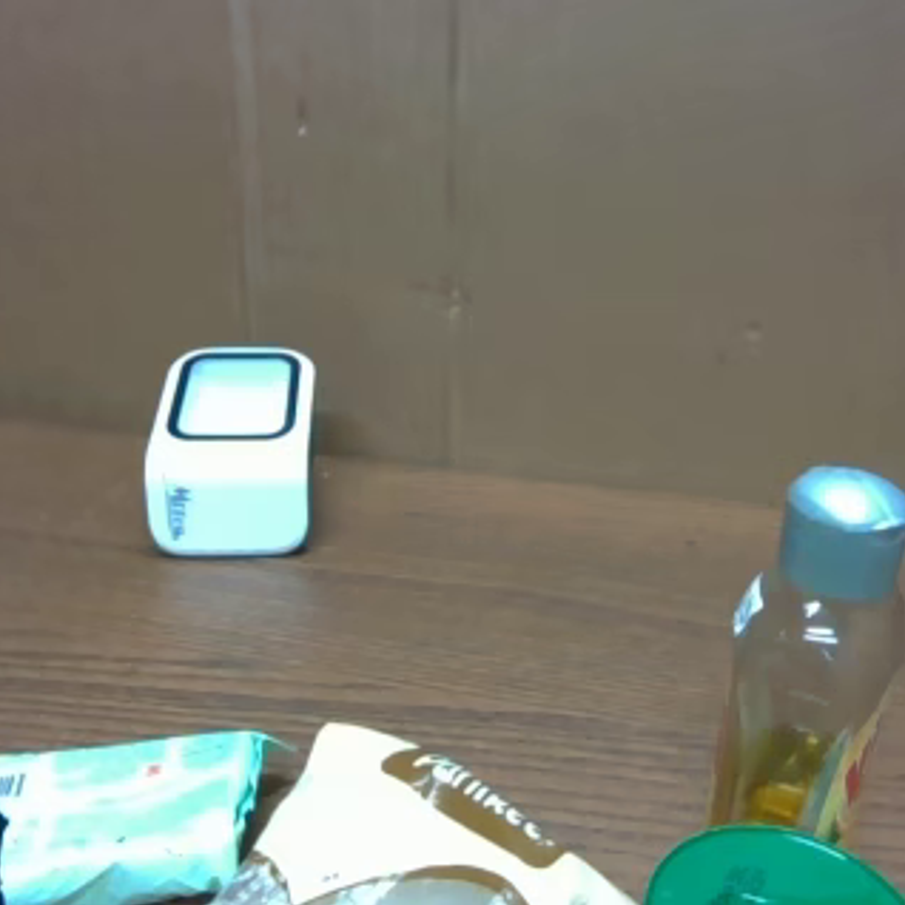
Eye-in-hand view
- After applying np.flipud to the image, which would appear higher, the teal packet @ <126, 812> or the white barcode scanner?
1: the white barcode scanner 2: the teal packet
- 2: the teal packet
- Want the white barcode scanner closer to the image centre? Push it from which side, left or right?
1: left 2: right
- 1: left
